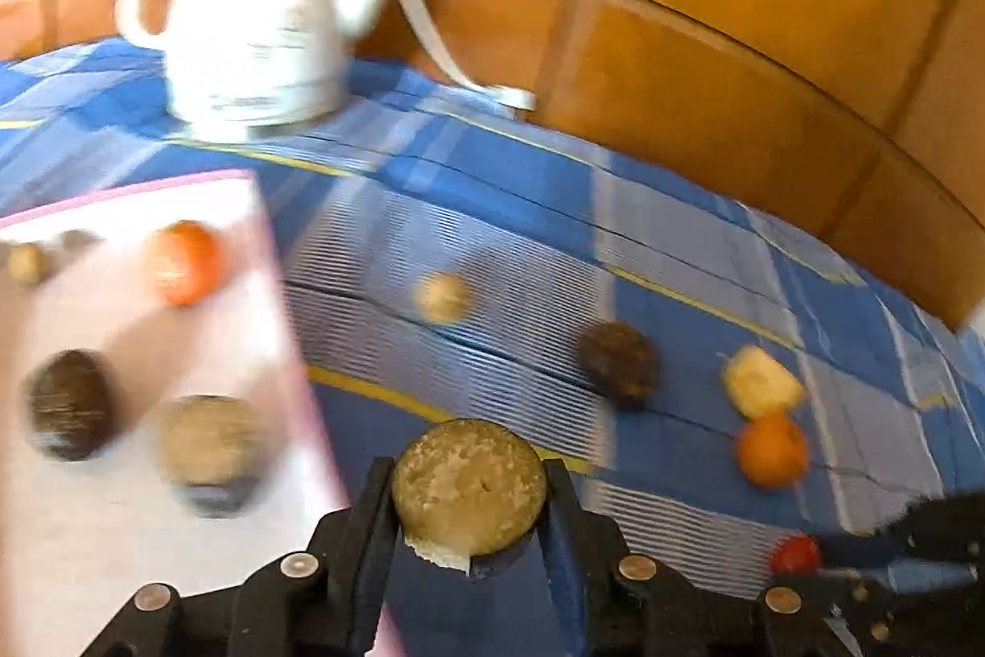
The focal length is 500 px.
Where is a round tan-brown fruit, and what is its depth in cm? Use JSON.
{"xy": [467, 489], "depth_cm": 9.9}
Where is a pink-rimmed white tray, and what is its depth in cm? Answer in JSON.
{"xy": [269, 282], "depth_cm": 19.4}
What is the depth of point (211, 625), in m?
0.063
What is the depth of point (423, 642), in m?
0.141
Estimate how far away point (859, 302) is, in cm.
39.9
